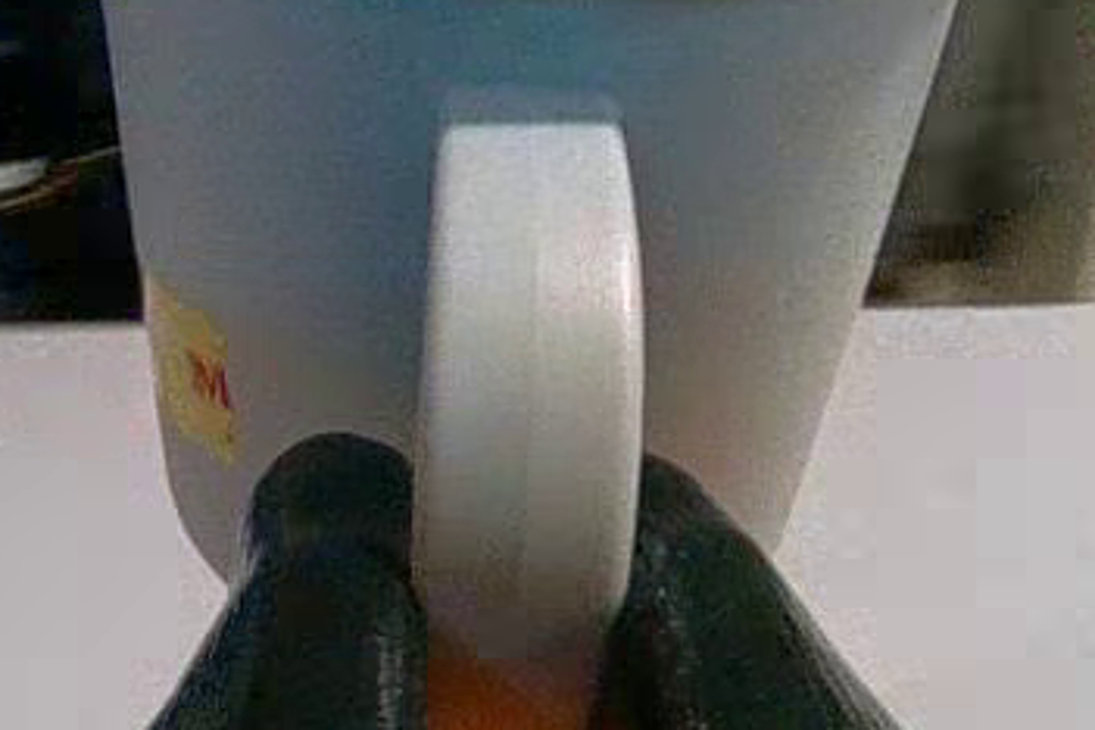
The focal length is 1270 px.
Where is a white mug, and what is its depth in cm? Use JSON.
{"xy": [525, 20], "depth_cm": 8.3}
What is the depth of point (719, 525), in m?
0.080
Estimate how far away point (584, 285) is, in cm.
7.4
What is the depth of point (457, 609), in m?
0.073
